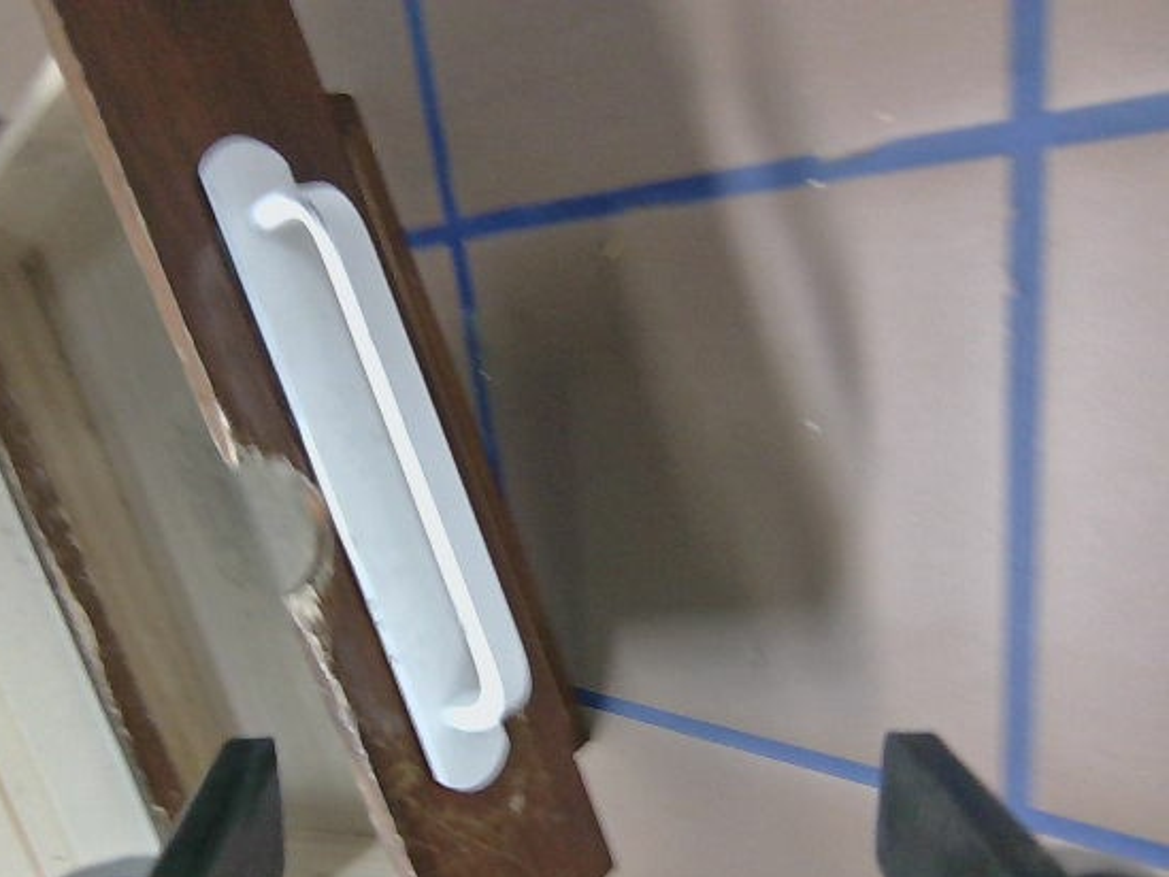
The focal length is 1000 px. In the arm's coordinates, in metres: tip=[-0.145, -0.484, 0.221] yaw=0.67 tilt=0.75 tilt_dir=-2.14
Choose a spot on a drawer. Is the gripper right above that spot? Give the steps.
Drawer: at (107, 339)
Going straight down, the gripper lands at: (1028, 400)
Gap right in the image ≈ -0.261 m
Gap up in the image ≈ 0.012 m
Image right, in the arm's axes = (cos(yaw), sin(yaw)) = (cos(0.67), sin(0.67)) = (0.784, 0.621)
Image up, in the arm's axes = (-sin(yaw), cos(yaw)) = (-0.621, 0.784)
Move = gap right × image right + gap up × image up = -0.261 × (0.784, 0.621) + 0.012 × (-0.621, 0.784) = (-0.212, -0.153) m
Goal = tip + move = (-0.145, -0.484) + (-0.212, -0.153) = (-0.357, -0.637) m
Distance to move = √((-0.212)² + (-0.153)²) = 0.261 m
Lined up (within 0.02 m)? 0.261 ≥ 0.02, so no
